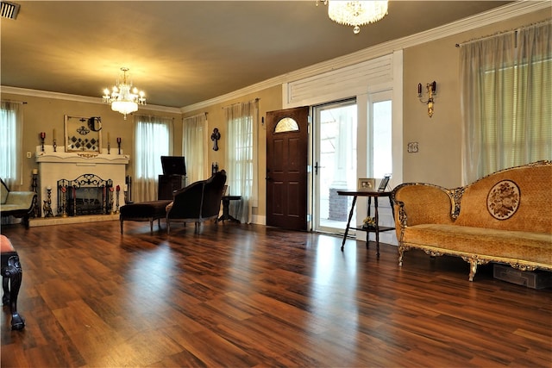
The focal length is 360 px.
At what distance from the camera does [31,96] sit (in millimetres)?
7531

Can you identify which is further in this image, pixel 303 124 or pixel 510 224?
pixel 303 124

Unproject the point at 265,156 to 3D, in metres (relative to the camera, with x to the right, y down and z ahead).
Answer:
(-0.21, -0.54, 7.02)

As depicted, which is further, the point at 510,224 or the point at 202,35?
the point at 202,35

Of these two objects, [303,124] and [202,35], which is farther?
[303,124]

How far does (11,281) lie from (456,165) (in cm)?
434

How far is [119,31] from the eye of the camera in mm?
4465

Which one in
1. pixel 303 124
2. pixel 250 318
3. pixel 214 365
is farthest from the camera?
pixel 303 124

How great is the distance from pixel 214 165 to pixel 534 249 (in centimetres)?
662

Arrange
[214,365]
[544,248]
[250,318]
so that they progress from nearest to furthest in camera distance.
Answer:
[214,365]
[250,318]
[544,248]

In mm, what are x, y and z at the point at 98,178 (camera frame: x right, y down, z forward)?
(-4014, -117, 8117)

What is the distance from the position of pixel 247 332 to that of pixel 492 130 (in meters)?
3.43

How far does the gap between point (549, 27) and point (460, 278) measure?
8.59 feet

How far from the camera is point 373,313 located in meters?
2.35

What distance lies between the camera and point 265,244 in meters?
4.89

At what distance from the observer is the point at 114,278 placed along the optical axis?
3.17m

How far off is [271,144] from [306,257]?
10.1 ft

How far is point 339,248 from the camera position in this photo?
4.62 metres

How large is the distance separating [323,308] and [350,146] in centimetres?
434

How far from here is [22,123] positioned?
24.2ft

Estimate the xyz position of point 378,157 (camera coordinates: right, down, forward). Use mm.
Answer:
(1458, -381, 5113)

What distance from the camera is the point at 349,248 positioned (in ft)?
15.2

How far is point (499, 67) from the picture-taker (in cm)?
386
